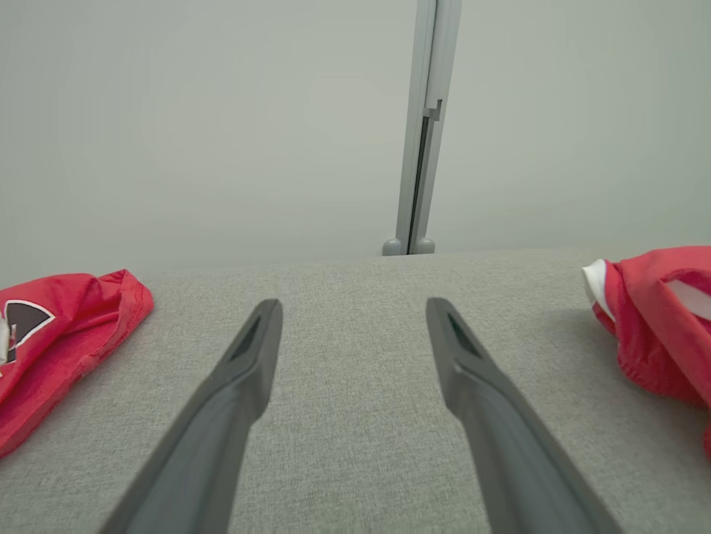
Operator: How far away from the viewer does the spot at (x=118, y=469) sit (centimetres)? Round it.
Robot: 18 centimetres.
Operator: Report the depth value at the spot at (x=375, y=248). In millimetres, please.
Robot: 761 millimetres.
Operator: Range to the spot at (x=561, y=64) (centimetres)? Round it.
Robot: 64 centimetres.
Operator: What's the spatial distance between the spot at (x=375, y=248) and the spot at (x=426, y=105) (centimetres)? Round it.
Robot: 28 centimetres.
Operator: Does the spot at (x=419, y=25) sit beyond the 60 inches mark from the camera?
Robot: No.
